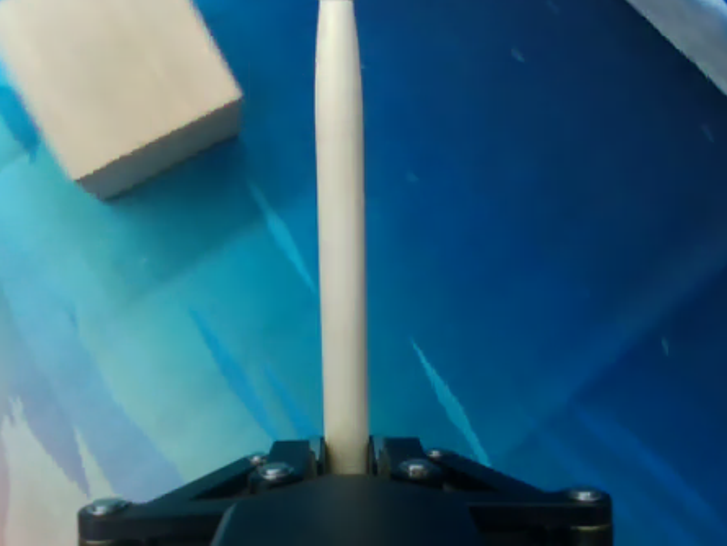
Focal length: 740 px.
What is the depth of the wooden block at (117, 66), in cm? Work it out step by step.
Actual size: about 6.1 cm
Endpoints: (29, 113), (203, 22)
Size in the image = sqrt((203 - 29)^2 + (113 - 22)^2) = 196 px
Distance from the camera = focal length * actual size / size in the image = 740 * 6.1 / 196 = 23.0 cm
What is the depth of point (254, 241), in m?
0.298
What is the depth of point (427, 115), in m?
0.304
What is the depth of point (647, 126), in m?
0.315
